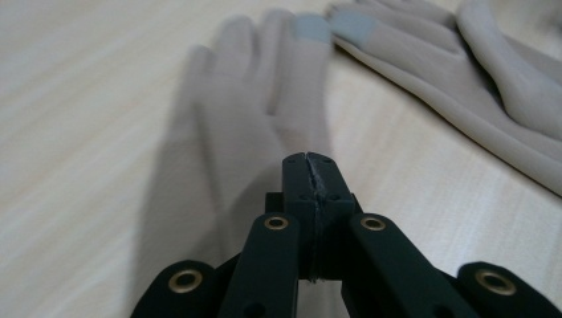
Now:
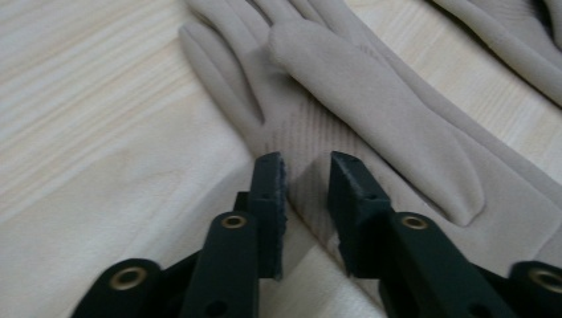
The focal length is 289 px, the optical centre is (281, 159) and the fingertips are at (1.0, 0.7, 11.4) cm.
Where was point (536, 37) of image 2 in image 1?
[488, 108]
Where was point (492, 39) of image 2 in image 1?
[448, 113]
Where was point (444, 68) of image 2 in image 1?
[408, 147]
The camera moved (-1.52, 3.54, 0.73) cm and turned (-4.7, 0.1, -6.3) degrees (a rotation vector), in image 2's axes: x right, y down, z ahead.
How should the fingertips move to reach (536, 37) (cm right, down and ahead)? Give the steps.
Match in image 1: (488, 108)
Lens distortion: small
Without the rotation = (488, 108) rotated by (4.7, -0.1, 6.3) degrees = (496, 107)
Shift in y = 107 − 37 = 70 px
Pixels from centre = 107 − 159 = -52 px
Depth = (focal length × move down − pixels from centre × move ahead) / shift = (289 × 3.54 − (-52) × 0.73) / 70 = (1023.06 − (-37.96)) / 70 = 1061.02 / 70 = 15.2 cm
Right of the camera ≈ 13.6 cm
Down from the camera ≈ -6.4 cm
Offset = (right, down, depth) − fingertips = (13.6, -6.4, 15.2) − (1.0, 0.7, 11.4) = (12.6, -7.1, 3.8) cm
Is that point where the fingertips would close? no
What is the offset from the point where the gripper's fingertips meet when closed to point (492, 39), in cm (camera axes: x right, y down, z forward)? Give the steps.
Match in image 1: (448, 113)
Lens distortion: small
Without the rotation = (448, 113) rotated by (4.7, -0.1, 6.3) degrees = (455, 107)
Shift in y = 107 − 39 = 68 px
Pixels from centre = 107 − 159 = -52 px
Depth = (focal length × move down − pixels from centre × move ahead) / shift = (289 × 3.54 − (-52) × 0.73) / 68 = (1023.06 − (-37.96)) / 68 = 1061.02 / 68 = 15.6 cm
Right of the camera ≈ 11.6 cm
Down from the camera ≈ -6.6 cm
Offset = (right, down, depth) − fingertips = (11.6, -6.6, 15.6) − (1.0, 0.7, 11.4) = (10.6, -7.3, 4.2) cm
Is that point where the fingertips would close? no
